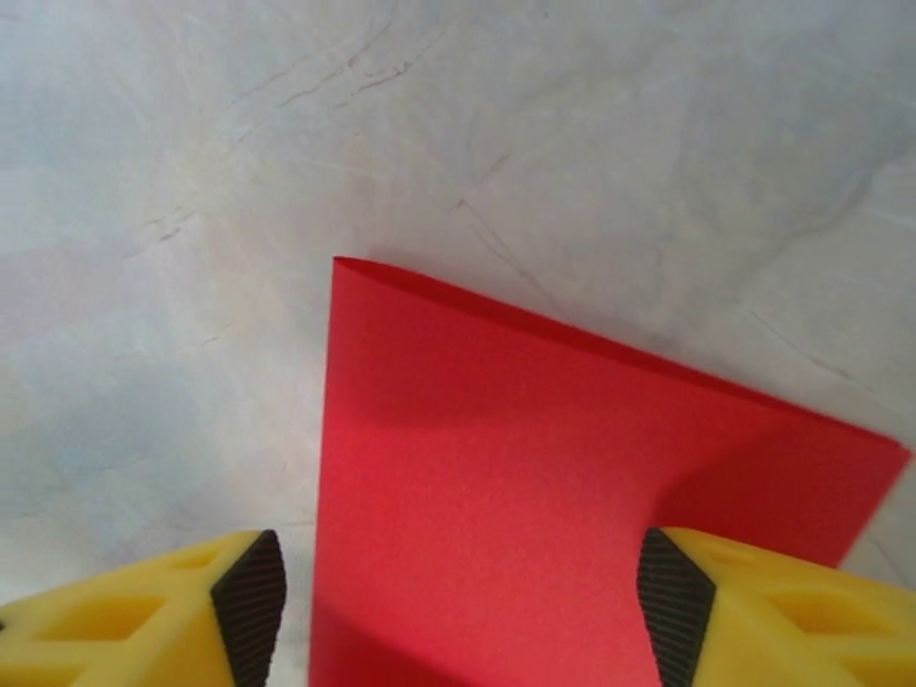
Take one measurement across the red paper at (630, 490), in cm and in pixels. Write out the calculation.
True size ≈ 10.7 cm
Edges: (321, 472), (876, 505)
Apparent size = √((876 - 321)² + (505 - 472)²) = 556 px
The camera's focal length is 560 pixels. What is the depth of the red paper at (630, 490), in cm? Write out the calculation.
Depth = focal length · true size / apparent size = 560 · 10.7 / 556 = 10.8 cm
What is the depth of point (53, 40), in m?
0.132
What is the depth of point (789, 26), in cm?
6.6
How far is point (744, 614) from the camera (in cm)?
6.2
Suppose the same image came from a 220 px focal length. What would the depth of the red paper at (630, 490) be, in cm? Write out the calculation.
Depth = focal length · true size / apparent size = 220 · 10.7 / 556 = 4.2 cm
